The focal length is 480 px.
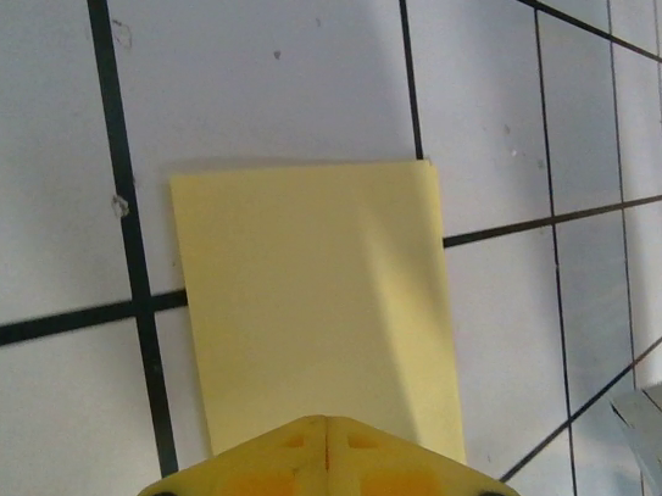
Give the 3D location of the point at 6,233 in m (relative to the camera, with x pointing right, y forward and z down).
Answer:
(-0.057, 0.083, -0.003)

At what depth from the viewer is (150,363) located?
3.90 inches

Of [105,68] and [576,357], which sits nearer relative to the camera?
[105,68]

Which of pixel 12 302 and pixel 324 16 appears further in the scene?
pixel 324 16

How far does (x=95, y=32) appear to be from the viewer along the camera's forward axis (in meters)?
0.10

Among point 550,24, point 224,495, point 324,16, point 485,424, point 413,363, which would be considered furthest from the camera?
point 550,24

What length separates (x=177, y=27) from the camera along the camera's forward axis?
0.351 ft

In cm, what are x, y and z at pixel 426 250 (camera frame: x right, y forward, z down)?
(3.2, 16.5, 0.1)

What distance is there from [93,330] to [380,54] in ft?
0.38

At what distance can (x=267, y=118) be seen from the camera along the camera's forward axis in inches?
4.82

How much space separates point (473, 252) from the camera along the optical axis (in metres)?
0.18

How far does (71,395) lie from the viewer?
0.09 metres

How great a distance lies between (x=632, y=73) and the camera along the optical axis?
32.1 cm

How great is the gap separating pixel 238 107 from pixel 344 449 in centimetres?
8.1

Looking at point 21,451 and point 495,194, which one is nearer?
point 21,451

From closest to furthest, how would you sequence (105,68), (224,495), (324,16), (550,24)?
(224,495) < (105,68) < (324,16) < (550,24)

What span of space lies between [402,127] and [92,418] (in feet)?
0.40

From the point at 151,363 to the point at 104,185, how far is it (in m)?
0.04

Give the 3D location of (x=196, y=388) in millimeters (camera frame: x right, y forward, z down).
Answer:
(-30, 106, 31)

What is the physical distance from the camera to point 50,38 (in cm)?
8.9

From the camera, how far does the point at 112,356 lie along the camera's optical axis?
9.4 centimetres

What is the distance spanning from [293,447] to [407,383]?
0.280 feet

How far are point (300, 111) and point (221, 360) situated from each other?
0.222ft
